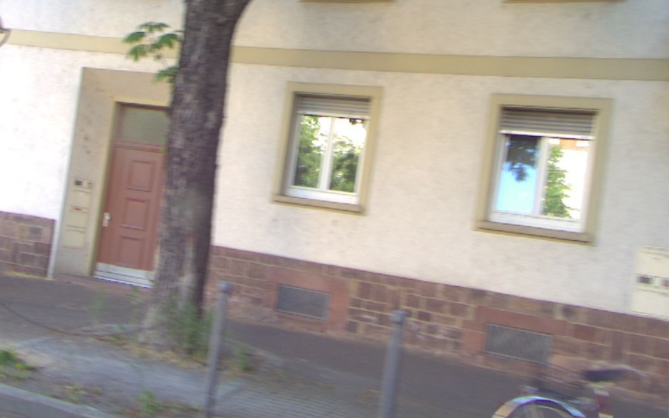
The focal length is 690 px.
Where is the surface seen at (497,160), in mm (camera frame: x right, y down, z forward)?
(2194, -641, 9651)

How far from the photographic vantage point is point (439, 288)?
9.56 m

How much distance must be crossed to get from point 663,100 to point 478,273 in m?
3.04

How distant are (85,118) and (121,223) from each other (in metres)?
1.84

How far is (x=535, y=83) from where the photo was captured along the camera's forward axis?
31.0 ft

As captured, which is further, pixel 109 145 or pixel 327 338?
pixel 109 145

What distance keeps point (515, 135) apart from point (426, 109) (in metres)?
1.24

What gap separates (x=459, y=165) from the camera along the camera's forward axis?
31.8ft

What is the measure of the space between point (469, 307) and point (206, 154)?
438cm

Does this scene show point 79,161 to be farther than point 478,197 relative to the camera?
Yes

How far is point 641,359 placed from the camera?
8.64m

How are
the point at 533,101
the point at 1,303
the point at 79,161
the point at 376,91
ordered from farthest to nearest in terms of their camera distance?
the point at 79,161
the point at 376,91
the point at 533,101
the point at 1,303

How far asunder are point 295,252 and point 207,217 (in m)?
3.43

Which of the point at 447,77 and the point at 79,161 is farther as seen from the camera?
the point at 79,161

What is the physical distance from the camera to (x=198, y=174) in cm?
687

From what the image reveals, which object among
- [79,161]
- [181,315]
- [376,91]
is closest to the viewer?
[181,315]

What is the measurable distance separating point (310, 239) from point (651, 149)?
15.0 feet

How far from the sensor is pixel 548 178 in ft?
31.0

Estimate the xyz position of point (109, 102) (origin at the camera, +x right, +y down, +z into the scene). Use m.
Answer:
(-3.93, -1.80, 11.75)

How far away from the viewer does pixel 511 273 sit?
934 cm

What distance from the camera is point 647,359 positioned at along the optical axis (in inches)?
338

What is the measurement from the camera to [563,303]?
29.8 ft

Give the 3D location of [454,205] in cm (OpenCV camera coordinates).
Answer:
(162, -4, 967)
